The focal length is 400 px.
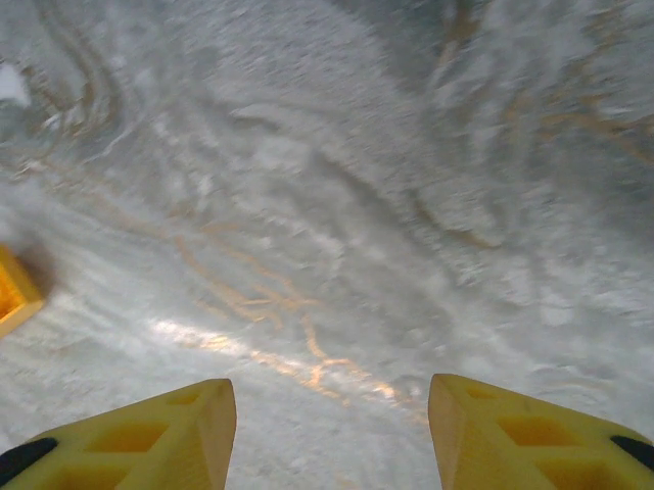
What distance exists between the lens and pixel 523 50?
14.5 centimetres

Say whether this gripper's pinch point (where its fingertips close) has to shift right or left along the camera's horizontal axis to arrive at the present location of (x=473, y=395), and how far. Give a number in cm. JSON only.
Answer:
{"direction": "right", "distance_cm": 2.8}

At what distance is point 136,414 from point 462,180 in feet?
0.434

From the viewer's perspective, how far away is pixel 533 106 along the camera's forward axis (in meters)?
0.147

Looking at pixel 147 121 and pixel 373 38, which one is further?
pixel 147 121

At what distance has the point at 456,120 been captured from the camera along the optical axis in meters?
0.152

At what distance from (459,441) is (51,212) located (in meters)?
0.199

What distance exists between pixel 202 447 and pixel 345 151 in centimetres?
11.9

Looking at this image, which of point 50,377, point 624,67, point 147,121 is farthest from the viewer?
point 50,377

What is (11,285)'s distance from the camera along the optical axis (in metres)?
0.171

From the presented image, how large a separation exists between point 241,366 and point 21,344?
0.386ft

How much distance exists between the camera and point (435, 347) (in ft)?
0.543

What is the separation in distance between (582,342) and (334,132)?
12.9 centimetres

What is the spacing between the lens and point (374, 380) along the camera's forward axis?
172 mm

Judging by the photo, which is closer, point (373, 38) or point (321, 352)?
point (373, 38)

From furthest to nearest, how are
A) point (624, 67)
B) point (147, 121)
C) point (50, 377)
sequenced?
point (50, 377) → point (147, 121) → point (624, 67)

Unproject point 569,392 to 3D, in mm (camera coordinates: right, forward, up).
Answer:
(97, 159, -59)

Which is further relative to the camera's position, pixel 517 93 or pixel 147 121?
pixel 147 121

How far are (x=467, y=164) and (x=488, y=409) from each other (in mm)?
105

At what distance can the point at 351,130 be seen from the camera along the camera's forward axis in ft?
0.521

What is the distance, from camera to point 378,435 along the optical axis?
0.175 meters

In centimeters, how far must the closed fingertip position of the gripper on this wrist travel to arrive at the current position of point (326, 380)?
8.6

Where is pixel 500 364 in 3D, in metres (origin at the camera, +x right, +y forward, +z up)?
(0.070, 0.162, -0.049)

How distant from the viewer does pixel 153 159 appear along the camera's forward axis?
0.175m

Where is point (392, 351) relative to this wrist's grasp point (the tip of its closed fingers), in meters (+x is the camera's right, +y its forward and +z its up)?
(0.026, 0.076, -0.010)

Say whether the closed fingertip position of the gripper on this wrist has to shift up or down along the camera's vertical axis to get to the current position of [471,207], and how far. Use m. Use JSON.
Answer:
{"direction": "up", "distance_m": 0.050}

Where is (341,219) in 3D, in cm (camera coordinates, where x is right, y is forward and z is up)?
(0.6, 16.5, 1.0)
